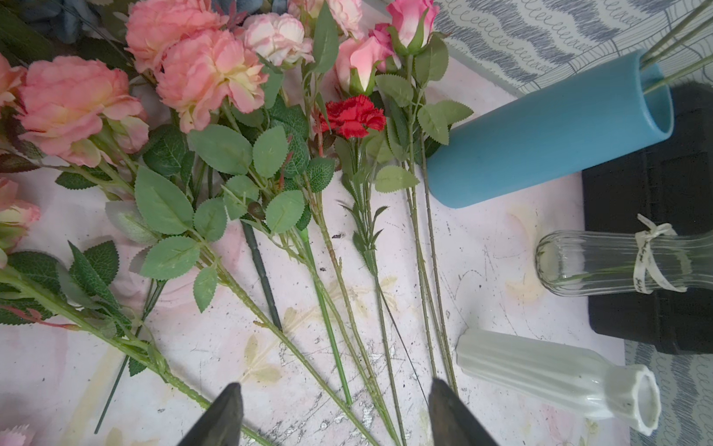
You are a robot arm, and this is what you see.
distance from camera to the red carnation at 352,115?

29.2 cm.

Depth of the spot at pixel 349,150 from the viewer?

32.0 cm.

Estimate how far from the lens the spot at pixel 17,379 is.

18.7 cm.

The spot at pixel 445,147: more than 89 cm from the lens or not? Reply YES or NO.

NO.

